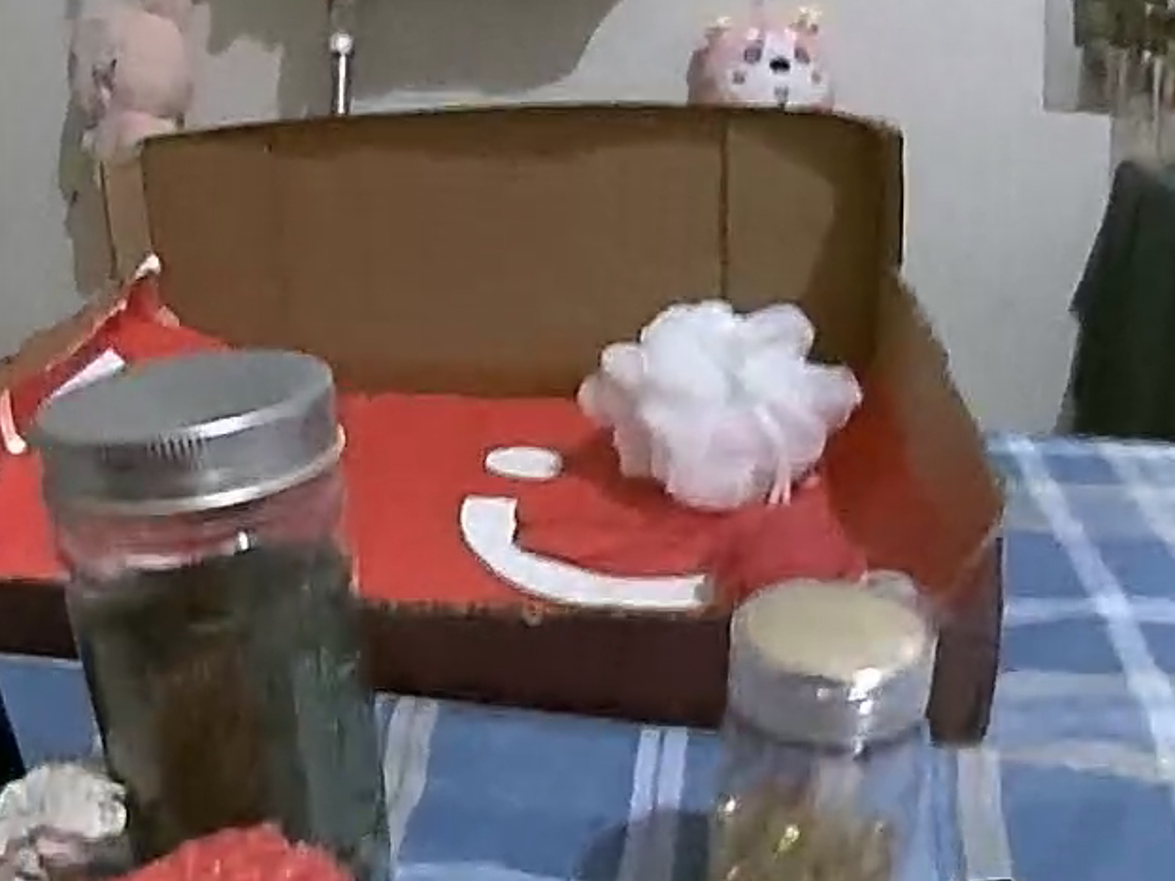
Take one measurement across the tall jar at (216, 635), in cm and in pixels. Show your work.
Actual size ≈ 5.4 cm
Edges: (81, 652), (359, 618)
Apparent size = √((359 − 81)² + (652 − 618)²) = 280 px
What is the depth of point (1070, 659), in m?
0.332
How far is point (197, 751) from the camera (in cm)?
21.4
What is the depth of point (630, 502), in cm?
44.7
